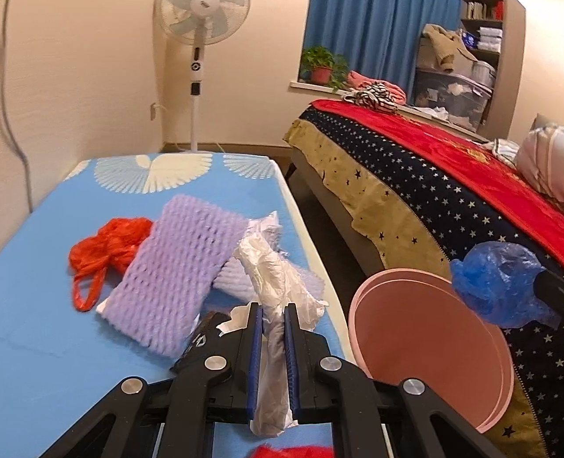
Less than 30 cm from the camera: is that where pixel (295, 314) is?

yes

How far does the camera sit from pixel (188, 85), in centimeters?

Looks like 133.1 cm.

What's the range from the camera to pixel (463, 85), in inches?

It's about 65.4 in away.

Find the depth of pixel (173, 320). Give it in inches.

Roughly 7.7 in from the viewpoint.

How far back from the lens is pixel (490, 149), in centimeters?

Somewhere near 108.9 cm.

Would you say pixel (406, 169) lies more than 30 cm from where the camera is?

yes

